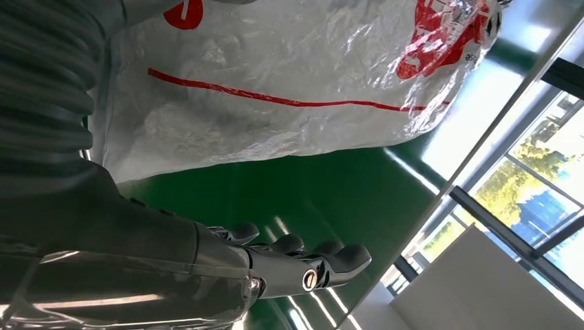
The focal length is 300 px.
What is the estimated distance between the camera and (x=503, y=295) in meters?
1.837

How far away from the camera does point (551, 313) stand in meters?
1.713

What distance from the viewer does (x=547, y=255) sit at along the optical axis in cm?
217.7
